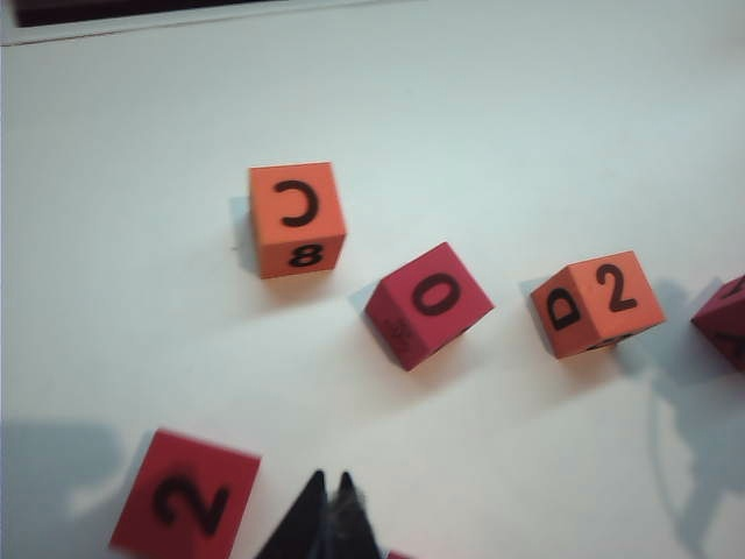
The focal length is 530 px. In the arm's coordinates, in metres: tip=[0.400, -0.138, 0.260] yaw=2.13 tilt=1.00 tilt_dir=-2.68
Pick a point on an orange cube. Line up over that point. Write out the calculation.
Orange cube: pixel (296, 210)
Where the gripper would land: (298, 538)
Gap right in the picture ≈ -0.019 m
Gap up in the picture ≈ 0.169 m
Picture right, in the arm's axes = (cos(yaw), sin(yaw)) = (cos(2.13), sin(2.13)) = (-0.531, 0.848)
Picture up, in the arm's axes = (-sin(yaw), cos(yaw)) = (-0.848, -0.531)
Move = gap right × picture right + gap up × picture up = -0.019 × (-0.531, 0.848) + 0.169 × (-0.848, -0.531) = (-0.133, -0.106) m
New position = tip + move = (0.400, -0.138) + (-0.133, -0.106) = (0.267, -0.244) m
Length of the move = √((-0.133)² + (-0.106)²) = 0.170 m
Lined up before the move (within 0.02 m)? 0.170 ≥ 0.02, so no
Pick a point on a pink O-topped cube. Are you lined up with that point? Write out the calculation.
Pink O-topped cube: pixel (425, 303)
Where the gripper would land: (298, 538)
Gap right in the picture ≈ 0.059 m
Gap up in the picture ≈ 0.120 m
Picture right, in the arm's axes = (cos(yaw), sin(yaw)) = (cos(2.13), sin(2.13)) = (-0.531, 0.848)
Picture up, in the arm's axes = (-sin(yaw), cos(yaw)) = (-0.848, -0.531)
Move = gap right × picture right + gap up × picture up = 0.059 × (-0.531, 0.848) + 0.120 × (-0.848, -0.531) = (-0.133, -0.014) m
New position = tip + move = (0.400, -0.138) + (-0.133, -0.014) = (0.267, -0.152) m
Length of the move = √((-0.133)² + (-0.014)²) = 0.134 m
Lined up (within 0.02 m)? 0.134 ≥ 0.02, so no
